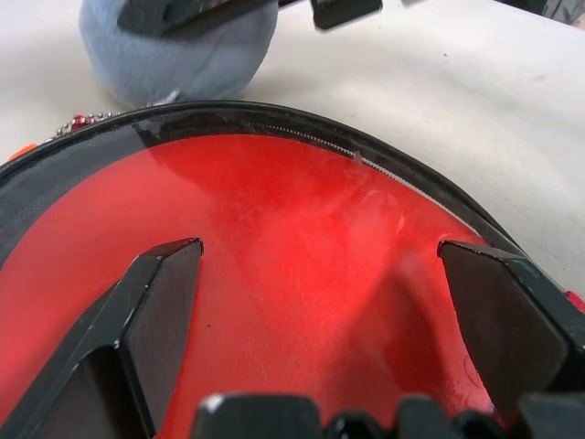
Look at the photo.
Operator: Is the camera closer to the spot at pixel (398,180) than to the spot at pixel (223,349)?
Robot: no
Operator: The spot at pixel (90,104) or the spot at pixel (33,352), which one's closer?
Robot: The spot at pixel (33,352).
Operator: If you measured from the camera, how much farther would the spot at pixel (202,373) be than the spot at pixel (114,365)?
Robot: Close to 3.3 centimeters.
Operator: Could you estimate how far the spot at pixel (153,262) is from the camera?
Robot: The spot at pixel (153,262) sits about 7.7 centimeters away.
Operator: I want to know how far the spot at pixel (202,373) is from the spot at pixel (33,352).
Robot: Looks like 4.2 centimeters.
